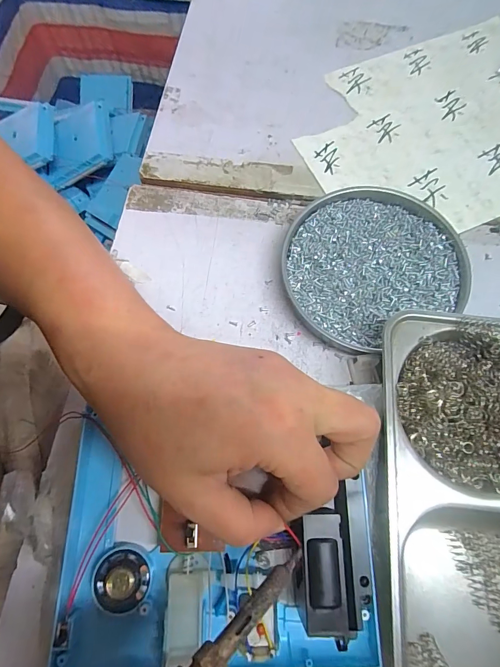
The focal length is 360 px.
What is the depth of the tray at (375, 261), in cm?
28.0
